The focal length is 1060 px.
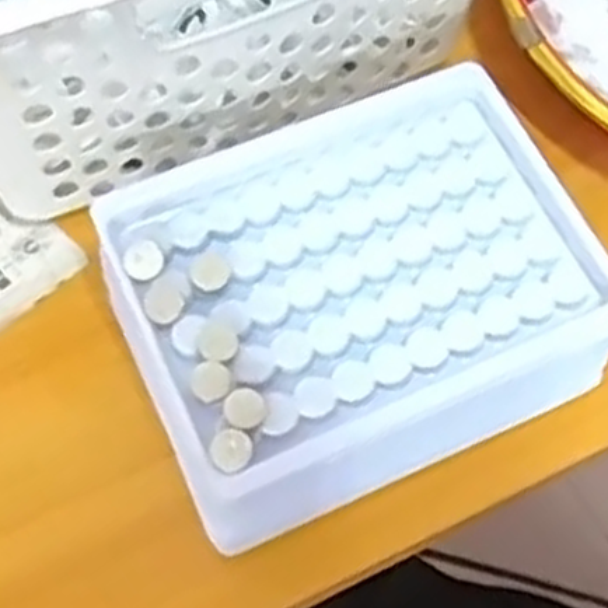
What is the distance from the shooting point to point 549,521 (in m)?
0.82

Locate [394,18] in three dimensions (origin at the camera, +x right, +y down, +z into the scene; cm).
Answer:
(3.0, -9.3, 34.7)

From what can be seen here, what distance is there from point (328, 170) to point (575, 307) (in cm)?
8.4

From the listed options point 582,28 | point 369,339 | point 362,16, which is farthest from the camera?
point 582,28

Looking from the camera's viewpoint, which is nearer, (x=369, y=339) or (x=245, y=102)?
(x=369, y=339)

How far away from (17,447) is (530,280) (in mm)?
164

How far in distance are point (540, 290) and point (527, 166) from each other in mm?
42

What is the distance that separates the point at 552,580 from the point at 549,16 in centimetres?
53.9

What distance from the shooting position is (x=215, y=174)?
0.32 metres

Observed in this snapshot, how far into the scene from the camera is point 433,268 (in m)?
0.31

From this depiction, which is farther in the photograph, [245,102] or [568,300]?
[245,102]

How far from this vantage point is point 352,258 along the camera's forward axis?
0.31 metres

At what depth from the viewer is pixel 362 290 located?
0.30m

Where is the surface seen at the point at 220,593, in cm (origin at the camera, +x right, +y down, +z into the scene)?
(-2.4, 8.5, 31.1)

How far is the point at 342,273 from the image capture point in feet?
1.00

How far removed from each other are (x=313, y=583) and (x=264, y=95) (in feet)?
0.51

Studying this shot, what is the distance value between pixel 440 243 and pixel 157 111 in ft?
0.31

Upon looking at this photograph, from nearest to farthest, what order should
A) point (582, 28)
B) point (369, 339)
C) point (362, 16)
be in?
1. point (369, 339)
2. point (362, 16)
3. point (582, 28)

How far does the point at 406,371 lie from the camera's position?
0.962 feet

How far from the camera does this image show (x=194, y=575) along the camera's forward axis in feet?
1.03

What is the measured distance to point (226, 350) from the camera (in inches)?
11.42

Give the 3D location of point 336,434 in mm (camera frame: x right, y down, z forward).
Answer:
(9, 35, 287)
